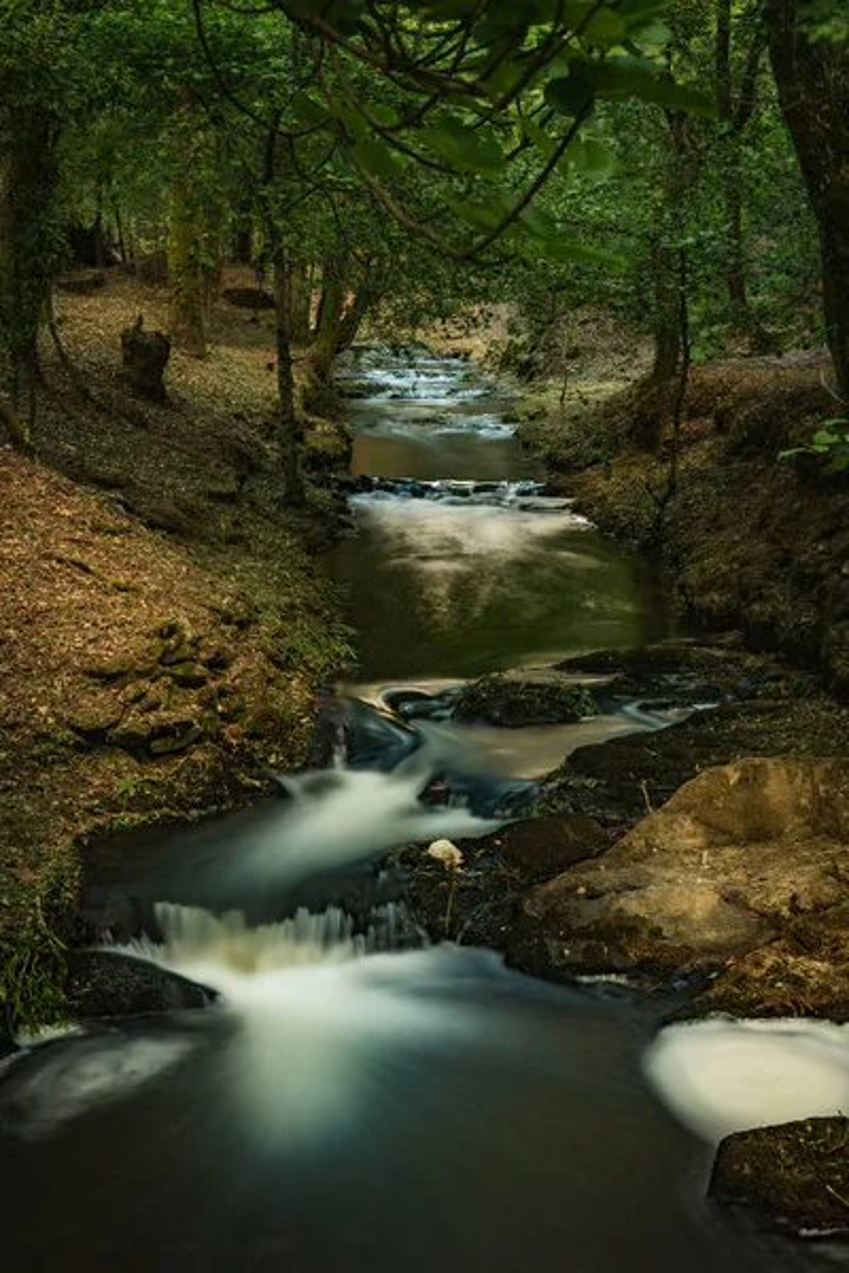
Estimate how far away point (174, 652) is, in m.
8.641
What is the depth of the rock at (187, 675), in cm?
853.1
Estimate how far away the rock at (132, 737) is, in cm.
785.9
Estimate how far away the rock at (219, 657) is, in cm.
896.9
